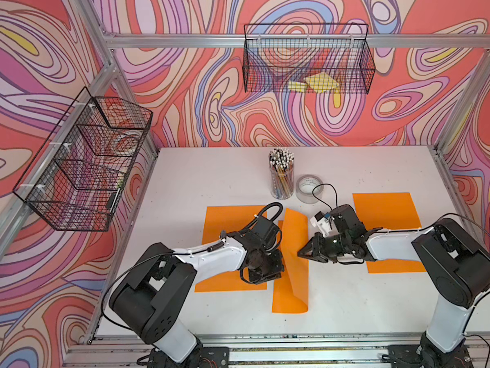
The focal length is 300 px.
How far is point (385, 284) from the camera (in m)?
0.880
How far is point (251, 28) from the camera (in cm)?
91.6
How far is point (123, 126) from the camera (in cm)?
102.0
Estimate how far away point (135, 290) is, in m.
0.472
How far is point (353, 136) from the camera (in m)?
1.235
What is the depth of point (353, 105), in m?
1.127
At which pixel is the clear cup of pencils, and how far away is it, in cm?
(281, 160), 94.7 cm
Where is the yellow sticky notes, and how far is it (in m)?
(321, 81), 0.931 m
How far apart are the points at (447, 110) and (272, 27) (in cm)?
72.8
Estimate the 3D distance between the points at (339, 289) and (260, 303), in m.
0.233
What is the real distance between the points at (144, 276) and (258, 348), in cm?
44.9
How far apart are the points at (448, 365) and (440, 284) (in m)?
0.319
